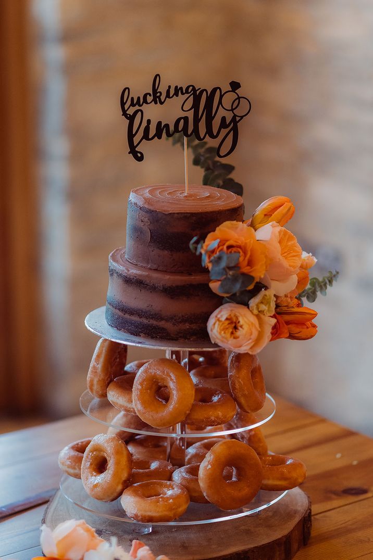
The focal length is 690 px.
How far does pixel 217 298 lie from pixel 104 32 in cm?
137

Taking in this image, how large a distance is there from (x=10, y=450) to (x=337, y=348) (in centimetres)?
107

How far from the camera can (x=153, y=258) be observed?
1.12 m

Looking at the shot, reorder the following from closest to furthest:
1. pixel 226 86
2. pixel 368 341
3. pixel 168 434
pixel 168 434 < pixel 368 341 < pixel 226 86

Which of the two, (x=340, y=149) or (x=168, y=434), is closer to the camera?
(x=168, y=434)

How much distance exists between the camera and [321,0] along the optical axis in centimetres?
205

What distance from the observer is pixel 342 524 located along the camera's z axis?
1.27m

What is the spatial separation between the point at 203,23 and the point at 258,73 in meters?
0.25

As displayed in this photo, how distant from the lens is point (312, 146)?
2148mm

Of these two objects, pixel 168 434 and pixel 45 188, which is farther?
pixel 45 188

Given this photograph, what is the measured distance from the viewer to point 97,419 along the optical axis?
1.20 metres

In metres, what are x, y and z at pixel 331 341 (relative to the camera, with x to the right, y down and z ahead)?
(0.45, 0.19, 2.16)

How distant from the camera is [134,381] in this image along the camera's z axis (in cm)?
114

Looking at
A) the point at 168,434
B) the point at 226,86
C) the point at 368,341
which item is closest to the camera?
the point at 168,434

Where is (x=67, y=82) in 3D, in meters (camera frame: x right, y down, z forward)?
(-0.37, -0.61, 2.13)

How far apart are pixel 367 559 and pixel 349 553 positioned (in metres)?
0.03

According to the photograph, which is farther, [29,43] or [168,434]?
[29,43]

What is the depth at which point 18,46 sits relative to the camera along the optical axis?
2.19m

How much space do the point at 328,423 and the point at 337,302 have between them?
523mm

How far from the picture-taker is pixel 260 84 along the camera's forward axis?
7.61 feet

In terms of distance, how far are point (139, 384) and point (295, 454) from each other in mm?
572

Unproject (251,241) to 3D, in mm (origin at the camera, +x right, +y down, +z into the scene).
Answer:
(97, -58, 1028)

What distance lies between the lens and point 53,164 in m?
2.22
